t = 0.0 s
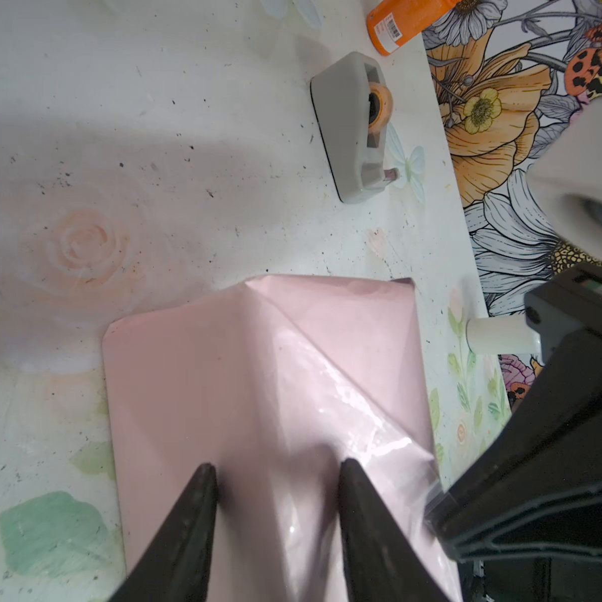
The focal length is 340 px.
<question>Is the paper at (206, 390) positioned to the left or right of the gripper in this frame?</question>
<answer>Left</answer>
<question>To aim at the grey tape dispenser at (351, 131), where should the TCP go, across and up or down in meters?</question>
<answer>0.071 m to the right and 0.070 m up</answer>
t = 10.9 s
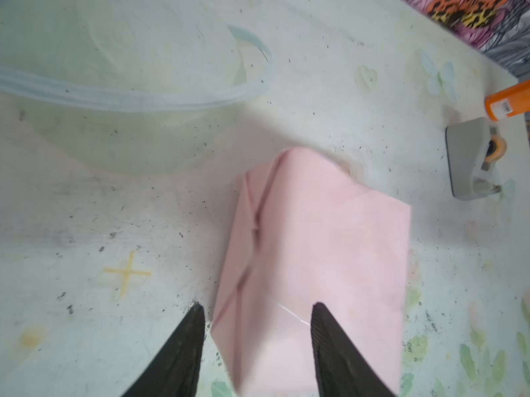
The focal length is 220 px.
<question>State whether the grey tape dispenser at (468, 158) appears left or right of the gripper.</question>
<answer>Right</answer>
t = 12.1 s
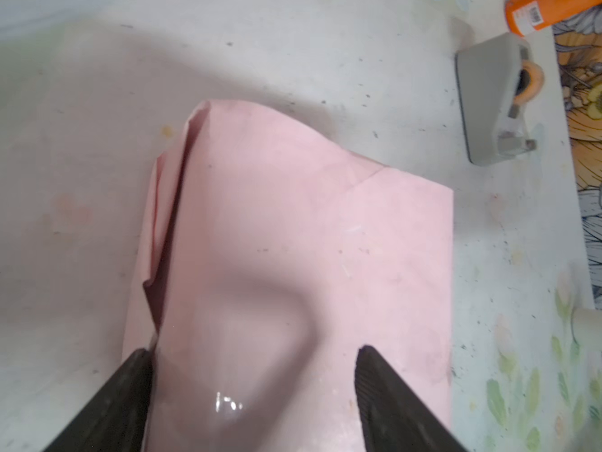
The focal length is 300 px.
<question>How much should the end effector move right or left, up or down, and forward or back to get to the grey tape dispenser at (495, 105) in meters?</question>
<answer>0.244 m to the right, 0.025 m up and 0.244 m forward</answer>
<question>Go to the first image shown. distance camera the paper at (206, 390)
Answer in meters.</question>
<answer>0.098 m</answer>
